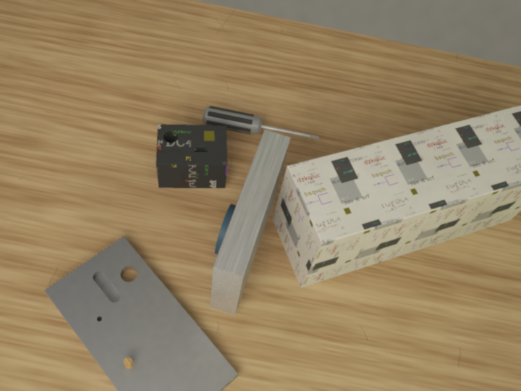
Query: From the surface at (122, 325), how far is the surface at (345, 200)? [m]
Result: 0.214
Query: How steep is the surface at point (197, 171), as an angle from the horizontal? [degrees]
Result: 90
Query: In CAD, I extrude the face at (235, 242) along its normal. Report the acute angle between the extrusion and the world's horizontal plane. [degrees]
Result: 90
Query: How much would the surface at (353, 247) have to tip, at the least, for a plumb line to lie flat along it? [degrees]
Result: 0
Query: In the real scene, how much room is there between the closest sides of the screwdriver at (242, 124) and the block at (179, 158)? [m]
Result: 0.022
